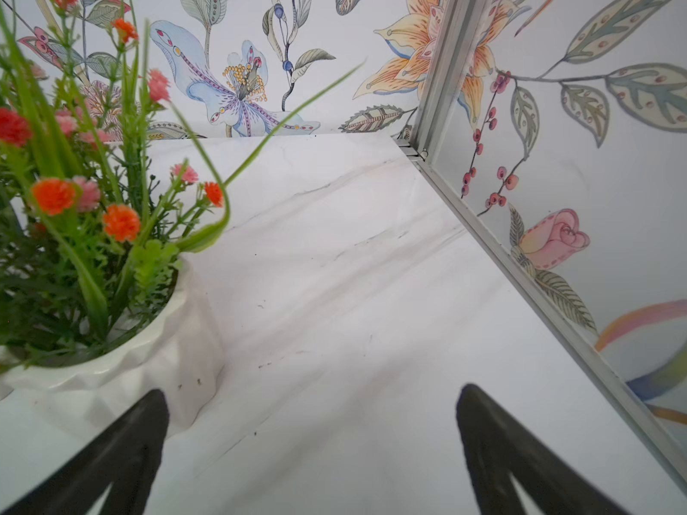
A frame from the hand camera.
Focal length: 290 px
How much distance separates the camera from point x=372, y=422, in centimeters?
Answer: 17.8 cm.
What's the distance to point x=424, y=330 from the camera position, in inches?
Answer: 8.9 in.
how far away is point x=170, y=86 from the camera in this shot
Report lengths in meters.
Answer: 0.351 m.
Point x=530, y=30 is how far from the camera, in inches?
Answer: 13.0 in.
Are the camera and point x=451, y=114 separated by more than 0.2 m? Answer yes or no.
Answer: Yes.
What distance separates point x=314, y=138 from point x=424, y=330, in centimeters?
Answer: 31.7 cm.
